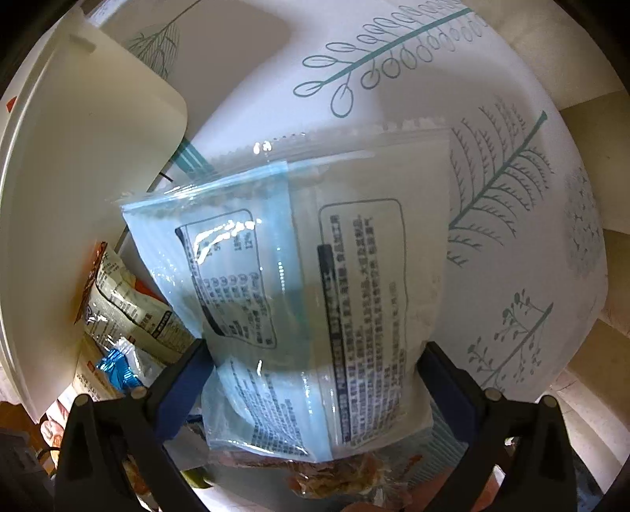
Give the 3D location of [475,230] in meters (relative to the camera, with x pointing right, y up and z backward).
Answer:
(0.073, 0.018, -0.092)

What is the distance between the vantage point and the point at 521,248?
0.301ft

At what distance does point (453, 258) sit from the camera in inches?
3.78

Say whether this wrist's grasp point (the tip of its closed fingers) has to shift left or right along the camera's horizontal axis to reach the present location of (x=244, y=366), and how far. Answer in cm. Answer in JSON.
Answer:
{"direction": "left", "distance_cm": 2.8}

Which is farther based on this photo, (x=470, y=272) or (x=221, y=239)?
(x=470, y=272)

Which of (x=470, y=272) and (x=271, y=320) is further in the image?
(x=470, y=272)

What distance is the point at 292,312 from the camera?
0.235 feet

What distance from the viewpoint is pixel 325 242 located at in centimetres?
6.5

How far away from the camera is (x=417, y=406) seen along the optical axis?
0.093 m

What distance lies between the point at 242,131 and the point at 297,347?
0.286 feet

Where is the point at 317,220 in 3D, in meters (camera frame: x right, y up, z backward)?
(0.000, 0.013, -0.064)

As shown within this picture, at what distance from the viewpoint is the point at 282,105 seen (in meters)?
0.083

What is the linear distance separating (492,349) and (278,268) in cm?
12.7

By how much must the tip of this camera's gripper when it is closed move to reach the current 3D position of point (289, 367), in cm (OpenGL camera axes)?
(-1.0, 0.4, 5.2)

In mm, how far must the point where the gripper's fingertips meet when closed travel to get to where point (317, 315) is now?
62

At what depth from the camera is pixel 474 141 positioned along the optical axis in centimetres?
8.2

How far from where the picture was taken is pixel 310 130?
85 mm

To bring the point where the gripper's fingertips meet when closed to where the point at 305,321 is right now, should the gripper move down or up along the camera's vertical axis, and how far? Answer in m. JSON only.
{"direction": "up", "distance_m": 0.021}

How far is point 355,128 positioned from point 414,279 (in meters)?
0.062

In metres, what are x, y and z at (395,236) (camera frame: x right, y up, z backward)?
(0.023, 0.010, -0.067)

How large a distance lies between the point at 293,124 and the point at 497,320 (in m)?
0.139

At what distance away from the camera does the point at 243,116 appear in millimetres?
84

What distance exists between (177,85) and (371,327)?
0.458 ft

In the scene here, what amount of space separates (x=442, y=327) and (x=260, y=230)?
0.311ft

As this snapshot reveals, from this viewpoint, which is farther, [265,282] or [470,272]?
[470,272]
